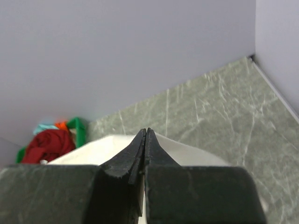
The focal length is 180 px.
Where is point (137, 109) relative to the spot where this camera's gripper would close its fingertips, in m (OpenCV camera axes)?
(-0.065, -0.026, 0.646)

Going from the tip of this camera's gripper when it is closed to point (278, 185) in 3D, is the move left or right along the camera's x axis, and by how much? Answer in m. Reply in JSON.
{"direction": "right", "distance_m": 0.323}

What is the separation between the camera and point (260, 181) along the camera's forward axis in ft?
1.570

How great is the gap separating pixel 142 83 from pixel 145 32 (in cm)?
21.6

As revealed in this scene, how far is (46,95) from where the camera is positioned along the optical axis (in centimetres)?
71.7

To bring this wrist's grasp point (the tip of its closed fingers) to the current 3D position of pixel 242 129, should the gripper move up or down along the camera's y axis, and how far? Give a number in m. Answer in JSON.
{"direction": "down", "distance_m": 0.037}

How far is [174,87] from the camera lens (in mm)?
769

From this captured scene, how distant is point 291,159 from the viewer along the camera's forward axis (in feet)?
1.559

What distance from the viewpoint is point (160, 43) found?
610 mm

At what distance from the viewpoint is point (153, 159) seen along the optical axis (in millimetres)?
84

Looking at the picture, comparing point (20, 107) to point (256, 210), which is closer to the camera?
point (256, 210)

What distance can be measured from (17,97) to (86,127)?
0.294m

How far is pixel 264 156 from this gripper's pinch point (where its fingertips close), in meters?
0.487

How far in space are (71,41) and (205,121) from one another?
506 mm

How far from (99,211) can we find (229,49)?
74.1 centimetres

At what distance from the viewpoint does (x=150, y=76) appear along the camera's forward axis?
0.717m

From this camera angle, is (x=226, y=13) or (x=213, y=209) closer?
(x=213, y=209)

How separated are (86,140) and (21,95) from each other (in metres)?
0.308

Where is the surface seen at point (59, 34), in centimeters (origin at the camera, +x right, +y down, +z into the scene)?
(-27.9, -22.7, 53.8)

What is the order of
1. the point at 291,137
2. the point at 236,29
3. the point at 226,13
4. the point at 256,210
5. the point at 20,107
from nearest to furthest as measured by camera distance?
the point at 256,210
the point at 291,137
the point at 226,13
the point at 236,29
the point at 20,107

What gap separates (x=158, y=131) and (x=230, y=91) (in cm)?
29.9

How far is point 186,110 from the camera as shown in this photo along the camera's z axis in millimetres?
687

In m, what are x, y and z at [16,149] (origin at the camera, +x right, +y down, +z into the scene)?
(-0.702, 0.200, 0.932)

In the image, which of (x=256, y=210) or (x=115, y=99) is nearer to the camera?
(x=256, y=210)

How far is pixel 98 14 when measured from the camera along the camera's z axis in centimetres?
50.9

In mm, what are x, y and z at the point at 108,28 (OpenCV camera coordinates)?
(-135, -247, 546)

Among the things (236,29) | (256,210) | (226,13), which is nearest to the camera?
(256,210)
